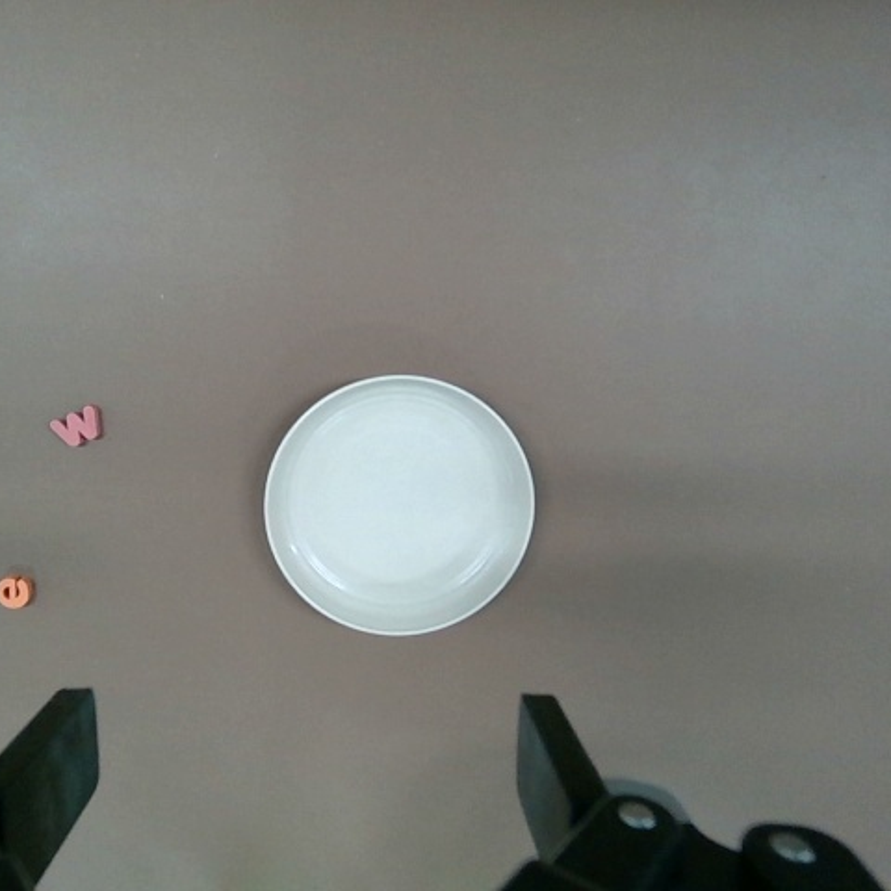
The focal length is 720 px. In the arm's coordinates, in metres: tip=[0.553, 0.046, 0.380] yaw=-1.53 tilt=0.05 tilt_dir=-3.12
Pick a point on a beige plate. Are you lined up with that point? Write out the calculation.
Beige plate: at (400, 507)
Spot straight below the gripper: (341, 442)
Error right in the picture ≈ 0.043 m
Error up in the picture ≈ -0.052 m
Picture right, in the arm's axes = (cos(yaw), sin(yaw)) = (cos(-1.53), sin(-1.53)) = (0.041, -0.999)
Picture up, in the arm's axes = (-sin(yaw), cos(yaw)) = (0.999, 0.041)
Move = error right × picture right + error up × picture up = 0.043 × (0.041, -0.999) + (-0.052) × (0.999, 0.041) = (-0.050, -0.045) m
Goal = tip + move = (0.553, 0.046) + (-0.050, -0.045) = (0.503, 0.001) m
Length of the move = √((-0.050)² + (-0.045)²) = 0.067 m
Lined up (within 0.02 m)? 0.067 ≥ 0.02, so no
